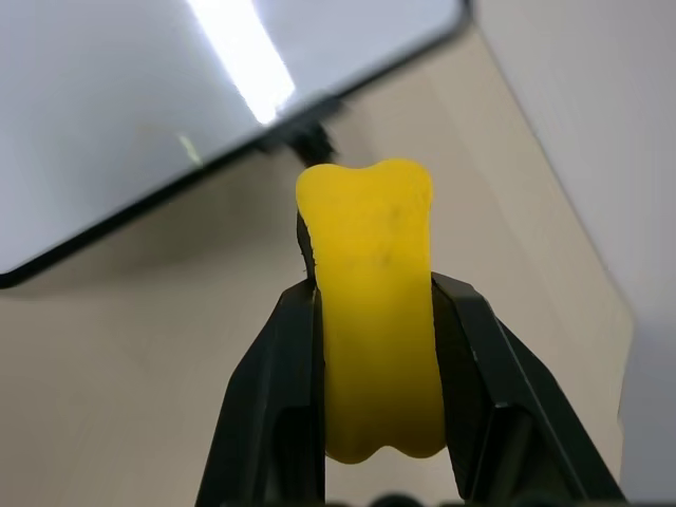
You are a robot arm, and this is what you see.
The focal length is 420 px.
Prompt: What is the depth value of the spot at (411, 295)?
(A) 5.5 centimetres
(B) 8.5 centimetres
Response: B

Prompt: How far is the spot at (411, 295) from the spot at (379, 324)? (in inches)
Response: 0.4 inches

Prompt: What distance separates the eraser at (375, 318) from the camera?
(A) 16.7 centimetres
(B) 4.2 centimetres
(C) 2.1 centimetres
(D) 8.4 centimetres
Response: D

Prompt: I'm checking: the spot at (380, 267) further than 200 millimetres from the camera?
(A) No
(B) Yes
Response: A

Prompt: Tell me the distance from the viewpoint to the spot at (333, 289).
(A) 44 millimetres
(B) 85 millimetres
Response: B

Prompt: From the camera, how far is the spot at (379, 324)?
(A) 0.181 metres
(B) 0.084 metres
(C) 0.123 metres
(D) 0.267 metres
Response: B

